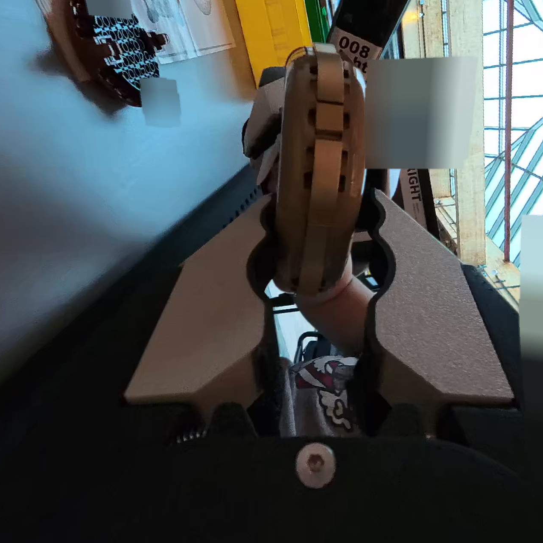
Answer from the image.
Find the distance between the point at (465, 278) and the camera. Use cm.
The camera is 8.2 cm from the point at (465, 278).
Which is farther out, the point at (165, 325) or the point at (353, 310)?
The point at (353, 310) is the farther one.
hey which is further back, the point at (335, 430) or the point at (366, 359)
The point at (335, 430) is more distant.
Need the camera-distance difference: the point at (395, 196) minus the point at (241, 497). Use cm.
By about 72.6 cm.
Measure the straight-line distance from the point at (165, 325) to the point at (465, 278). Use cm.
About 7.3 cm apart.
